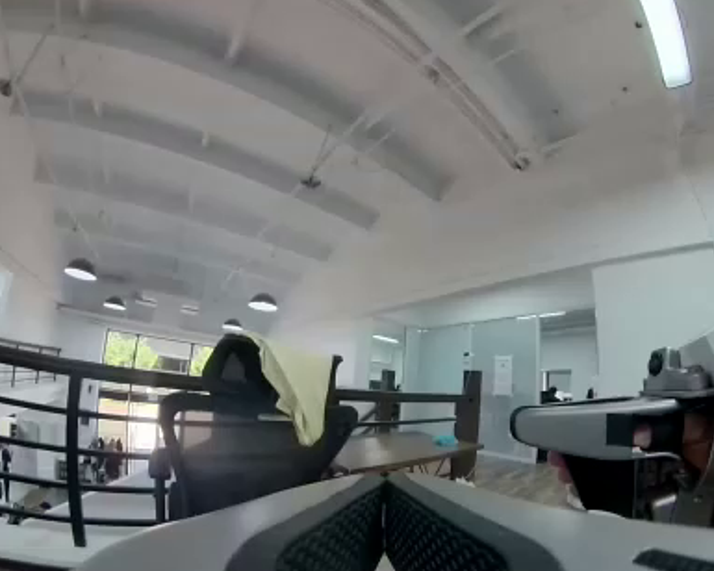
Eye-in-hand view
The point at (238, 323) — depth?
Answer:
21.4 ft
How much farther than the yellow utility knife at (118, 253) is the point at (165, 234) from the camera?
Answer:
Can't see any yellow utility knife
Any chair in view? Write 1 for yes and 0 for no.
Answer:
1
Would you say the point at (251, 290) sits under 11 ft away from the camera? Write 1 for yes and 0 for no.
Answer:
0
